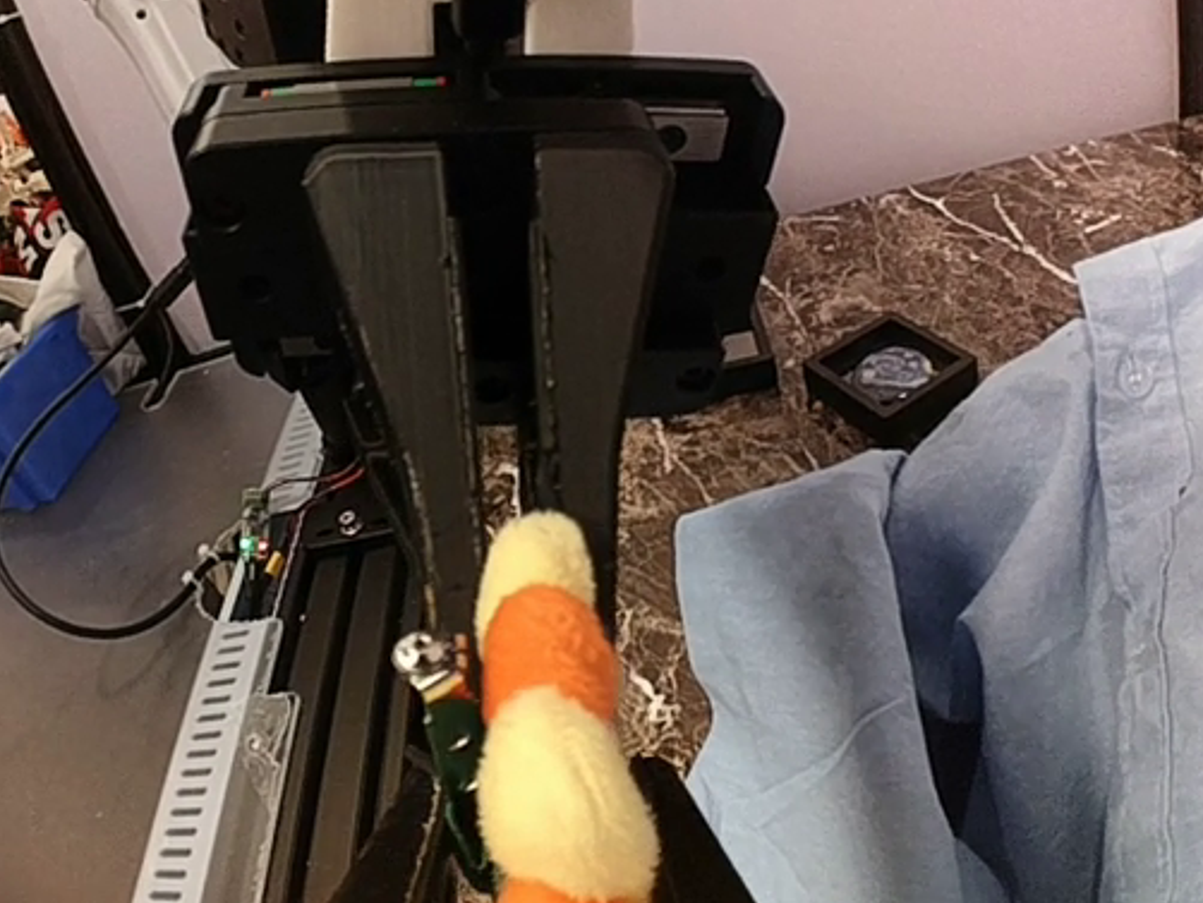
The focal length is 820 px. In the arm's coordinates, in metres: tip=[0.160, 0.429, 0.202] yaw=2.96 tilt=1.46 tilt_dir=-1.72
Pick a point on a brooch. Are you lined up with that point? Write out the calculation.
Brooch: pixel (442, 681)
Spot straight below the gripper: (547, 791)
Error right in the picture ≈ -0.005 m
Error up in the picture ≈ 0.000 m
Picture right, in the arm's axes = (cos(yaw), sin(yaw)) = (cos(2.96), sin(2.96)) = (-0.984, 0.181)
Picture up, in the arm's axes = (-sin(yaw), cos(yaw)) = (-0.181, -0.984)
Move = error right · picture right + error up · picture up = -0.005 · (-0.984, 0.181) + 0.000 · (-0.181, -0.984) = (0.005, -0.001) m
Goal = tip + move = (0.160, 0.429) + (0.005, -0.001) = (0.165, 0.428) m
Distance to move = √(0.005² + (-0.001)²) = 0.005 m
Lined up (within 0.02 m)? 0.005 < 0.02, so yes
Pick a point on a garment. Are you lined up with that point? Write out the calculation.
Garment: pixel (1093, 614)
Spot straight below the gripper: (547, 791)
Error right in the picture ≈ 0.136 m
Error up in the picture ≈ 0.077 m
Picture right, in the arm's axes = (cos(yaw), sin(yaw)) = (cos(2.96), sin(2.96)) = (-0.984, 0.181)
Picture up, in the arm's axes = (-sin(yaw), cos(yaw)) = (-0.181, -0.984)
Move = error right · picture right + error up · picture up = 0.136 · (-0.984, 0.181) + 0.077 · (-0.181, -0.984) = (-0.148, -0.051) m
Goal = tip + move = (0.160, 0.429) + (-0.148, -0.051) = (0.012, 0.378) m
Distance to move = √((-0.148)² + (-0.051)²) = 0.157 m
Lined up (within 0.02 m)? 0.157 ≥ 0.02, so no
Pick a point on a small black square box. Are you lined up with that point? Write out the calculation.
Small black square box: pixel (890, 374)
Spot straight below the gripper: (547, 791)
Error right in the picture ≈ 0.143 m
Error up in the picture ≈ 0.293 m
Picture right, in the arm's axes = (cos(yaw), sin(yaw)) = (cos(2.96), sin(2.96)) = (-0.984, 0.181)
Picture up, in the arm's axes = (-sin(yaw), cos(yaw)) = (-0.181, -0.984)
Move = error right · picture right + error up · picture up = 0.143 · (-0.984, 0.181) + 0.293 · (-0.181, -0.984) = (-0.194, -0.262) m
Goal = tip + move = (0.160, 0.429) + (-0.194, -0.262) = (-0.034, 0.167) m
Distance to move = √((-0.194)² + (-0.262)²) = 0.326 m
Lined up (within 0.02 m)? 0.326 ≥ 0.02, so no
